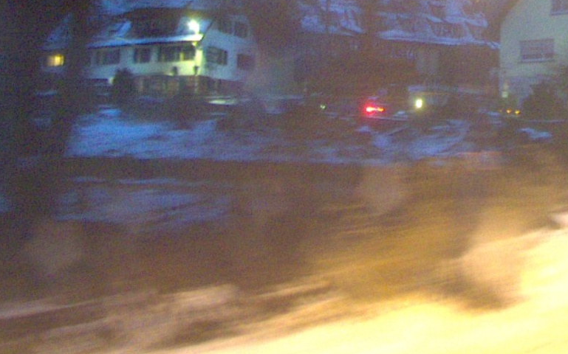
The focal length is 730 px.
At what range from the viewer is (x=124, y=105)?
93.2ft

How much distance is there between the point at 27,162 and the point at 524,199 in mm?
10166

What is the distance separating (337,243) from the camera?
9403 mm

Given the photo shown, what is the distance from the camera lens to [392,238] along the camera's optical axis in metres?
7.57

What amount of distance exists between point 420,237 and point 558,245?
1.41 m

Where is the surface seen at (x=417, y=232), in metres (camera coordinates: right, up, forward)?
(1.37, -0.54, 7.56)

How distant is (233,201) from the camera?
6.80 metres

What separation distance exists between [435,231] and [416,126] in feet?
48.7

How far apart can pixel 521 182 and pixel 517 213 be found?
2.79 ft

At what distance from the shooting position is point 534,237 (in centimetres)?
825

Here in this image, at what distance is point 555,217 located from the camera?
9165 mm

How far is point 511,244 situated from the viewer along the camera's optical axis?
25.7ft

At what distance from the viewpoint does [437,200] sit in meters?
7.22

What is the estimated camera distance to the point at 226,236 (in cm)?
817

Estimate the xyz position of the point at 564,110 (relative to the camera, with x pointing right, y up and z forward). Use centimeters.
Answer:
(526, 120, 1360)

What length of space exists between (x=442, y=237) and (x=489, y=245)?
71 centimetres

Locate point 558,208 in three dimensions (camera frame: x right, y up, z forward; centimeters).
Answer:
(347, -38, 924)
